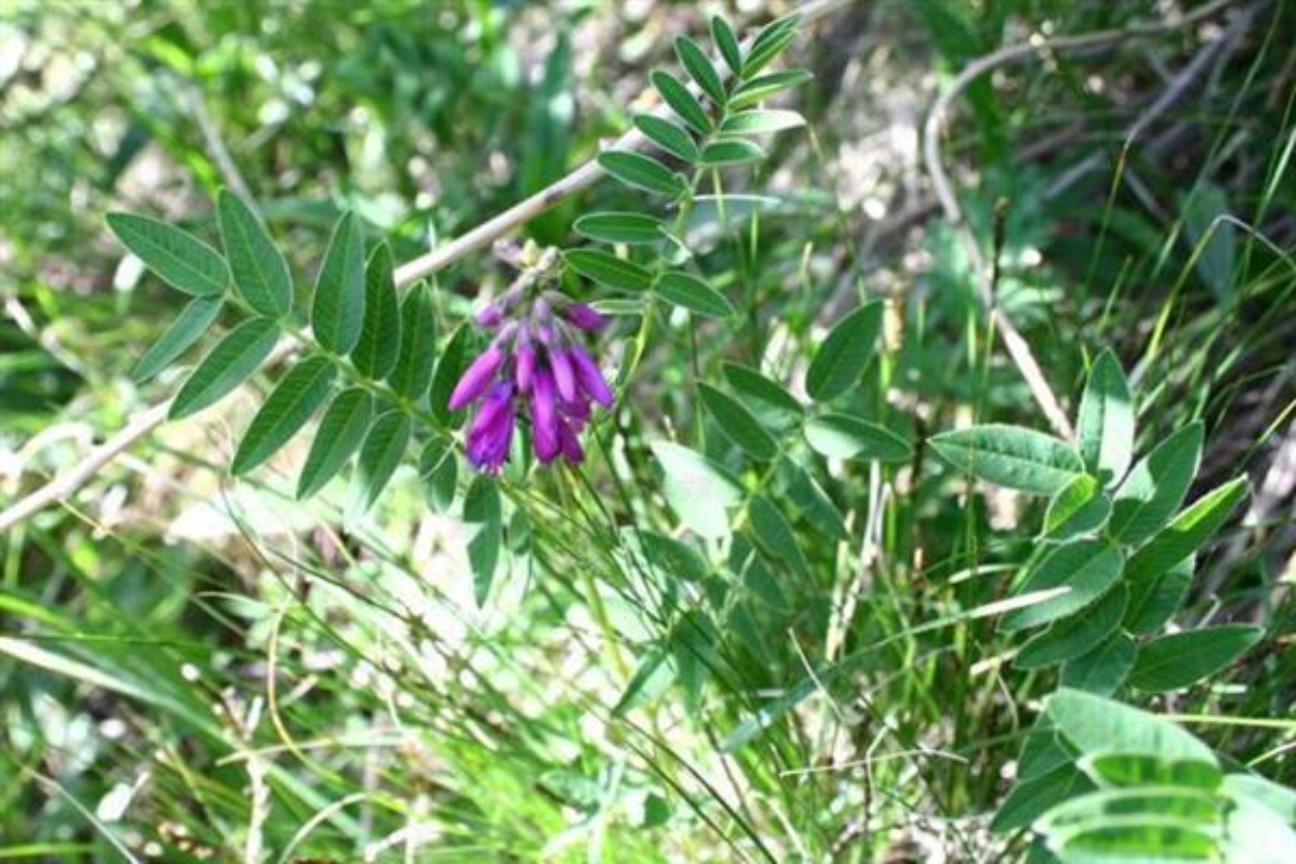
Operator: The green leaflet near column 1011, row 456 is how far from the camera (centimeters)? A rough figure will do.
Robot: roughly 50 centimeters
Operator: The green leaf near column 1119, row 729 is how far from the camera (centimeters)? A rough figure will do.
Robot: roughly 41 centimeters
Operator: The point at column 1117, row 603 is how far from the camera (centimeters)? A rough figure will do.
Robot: roughly 49 centimeters
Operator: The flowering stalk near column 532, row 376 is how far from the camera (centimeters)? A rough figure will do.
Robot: roughly 51 centimeters
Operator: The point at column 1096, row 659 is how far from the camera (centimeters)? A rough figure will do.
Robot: roughly 50 centimeters
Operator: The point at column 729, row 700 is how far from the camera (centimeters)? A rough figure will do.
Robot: roughly 58 centimeters
